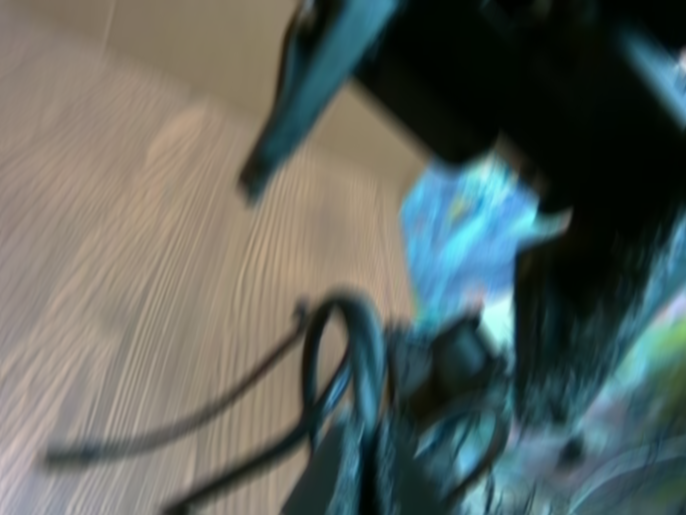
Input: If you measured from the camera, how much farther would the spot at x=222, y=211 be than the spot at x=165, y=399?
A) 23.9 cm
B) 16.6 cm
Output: A
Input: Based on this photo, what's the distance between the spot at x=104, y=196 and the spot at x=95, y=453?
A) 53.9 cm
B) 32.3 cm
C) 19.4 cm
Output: B
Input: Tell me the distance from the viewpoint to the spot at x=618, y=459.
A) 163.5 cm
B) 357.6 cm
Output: A
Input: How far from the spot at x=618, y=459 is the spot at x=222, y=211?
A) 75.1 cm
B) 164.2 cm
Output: B
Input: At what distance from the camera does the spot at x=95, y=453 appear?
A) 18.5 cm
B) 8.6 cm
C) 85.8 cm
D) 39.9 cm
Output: D
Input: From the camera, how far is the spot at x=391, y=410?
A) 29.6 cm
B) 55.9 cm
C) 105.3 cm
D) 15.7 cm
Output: B
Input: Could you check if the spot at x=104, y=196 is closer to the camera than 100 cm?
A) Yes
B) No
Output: A
